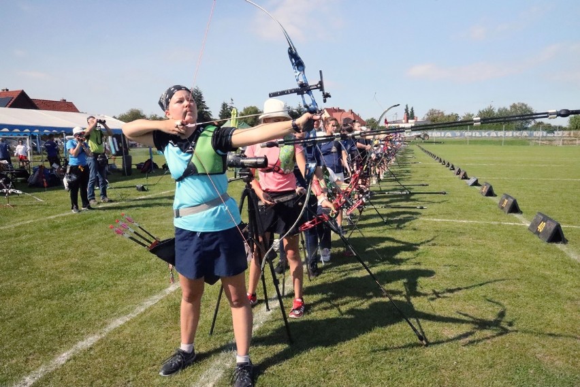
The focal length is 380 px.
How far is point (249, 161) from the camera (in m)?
2.316
